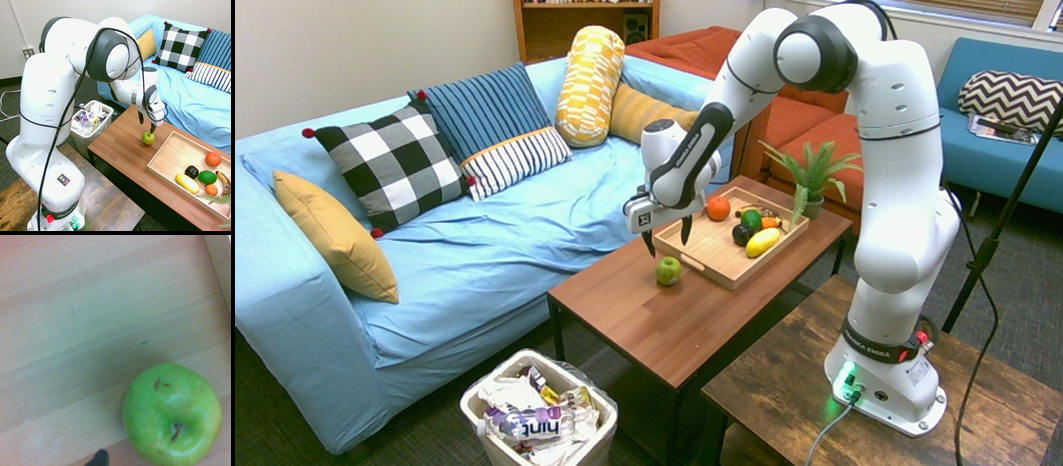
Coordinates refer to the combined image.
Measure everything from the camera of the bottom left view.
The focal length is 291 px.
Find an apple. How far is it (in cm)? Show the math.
Position in the image: (172, 413)
Edges: (128, 389), (213, 443)
Size in the image = √((213 - 128)² + (443 - 389)²) = 101 px
True size ≈ 6.1 cm
Distance = focal length · true size / size in the image = 291 · 6.1 / 101 = 17.6 cm
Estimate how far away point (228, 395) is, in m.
0.232
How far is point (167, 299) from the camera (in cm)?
23.4
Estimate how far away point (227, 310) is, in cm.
23.6
